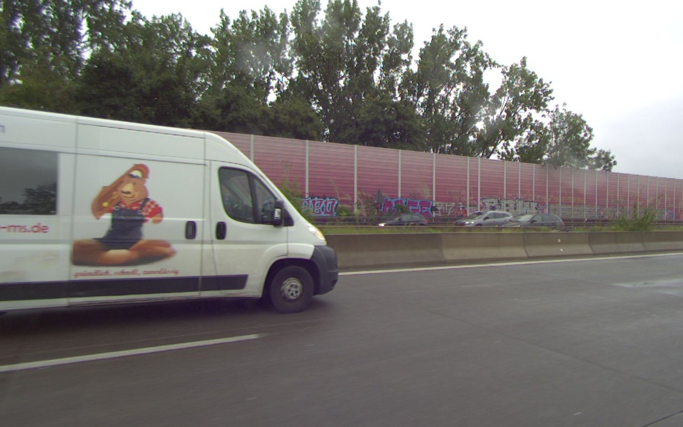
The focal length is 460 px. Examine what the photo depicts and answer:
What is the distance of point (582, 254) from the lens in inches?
580

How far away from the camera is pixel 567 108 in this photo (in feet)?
153

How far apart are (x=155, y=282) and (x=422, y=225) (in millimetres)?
10046

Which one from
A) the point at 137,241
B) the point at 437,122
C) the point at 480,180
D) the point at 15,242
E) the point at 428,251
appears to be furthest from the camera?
the point at 437,122

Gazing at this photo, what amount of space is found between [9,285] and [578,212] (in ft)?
168

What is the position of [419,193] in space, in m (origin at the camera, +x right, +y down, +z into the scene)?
(6.46, -1.56, 37.31)

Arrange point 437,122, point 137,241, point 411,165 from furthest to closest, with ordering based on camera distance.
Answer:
point 437,122, point 411,165, point 137,241

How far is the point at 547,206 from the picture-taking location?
148ft

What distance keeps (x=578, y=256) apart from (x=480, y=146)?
38.9 m

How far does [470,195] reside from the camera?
40147 millimetres

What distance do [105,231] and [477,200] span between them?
3814 cm

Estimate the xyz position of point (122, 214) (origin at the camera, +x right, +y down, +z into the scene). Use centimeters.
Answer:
(-258, 1, 554)

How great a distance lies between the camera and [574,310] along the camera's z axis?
6.69 metres

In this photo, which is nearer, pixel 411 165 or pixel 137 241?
pixel 137 241

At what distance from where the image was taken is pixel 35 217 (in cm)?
510

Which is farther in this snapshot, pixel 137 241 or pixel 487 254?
pixel 487 254

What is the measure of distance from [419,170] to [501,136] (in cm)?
1468

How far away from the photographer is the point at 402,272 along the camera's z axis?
33.5 feet

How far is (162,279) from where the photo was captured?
18.4 feet

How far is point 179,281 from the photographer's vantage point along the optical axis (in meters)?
5.84

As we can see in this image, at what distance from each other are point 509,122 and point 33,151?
5274 centimetres

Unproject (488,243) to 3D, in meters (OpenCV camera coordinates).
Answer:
(4.60, 0.89, 14.05)

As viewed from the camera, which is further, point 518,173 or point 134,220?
point 518,173
